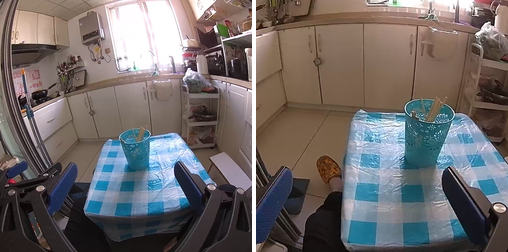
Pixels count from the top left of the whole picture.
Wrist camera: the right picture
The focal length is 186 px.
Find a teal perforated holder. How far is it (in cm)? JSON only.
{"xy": [424, 134], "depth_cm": 43.2}
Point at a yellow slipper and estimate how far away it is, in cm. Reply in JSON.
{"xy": [329, 167], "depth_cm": 93.3}
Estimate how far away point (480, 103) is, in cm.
102.3
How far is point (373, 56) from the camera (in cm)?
128.2
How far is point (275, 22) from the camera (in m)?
1.566
